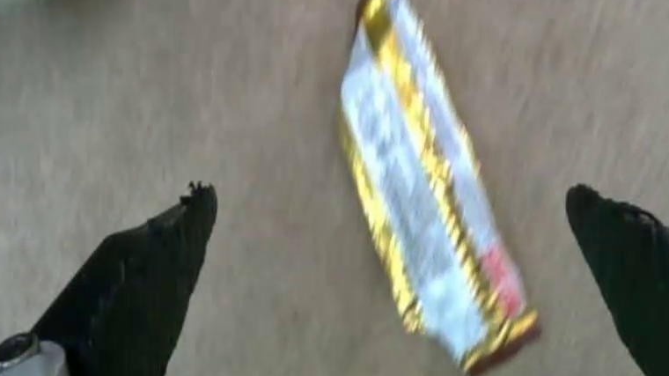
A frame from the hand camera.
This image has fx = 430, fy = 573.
[request] Looking at the wrapper, how wide is it in cm?
[reply] 7.5
